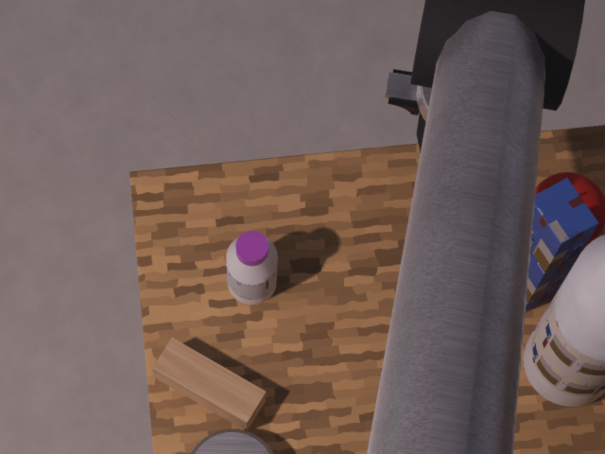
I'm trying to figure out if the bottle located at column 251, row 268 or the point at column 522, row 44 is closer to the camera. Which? The point at column 522, row 44
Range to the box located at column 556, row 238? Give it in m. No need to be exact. 1.2 m
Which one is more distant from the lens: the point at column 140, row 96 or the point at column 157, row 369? The point at column 140, row 96
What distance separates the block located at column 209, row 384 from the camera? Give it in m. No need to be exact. 1.3 m
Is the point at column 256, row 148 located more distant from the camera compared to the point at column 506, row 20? Yes
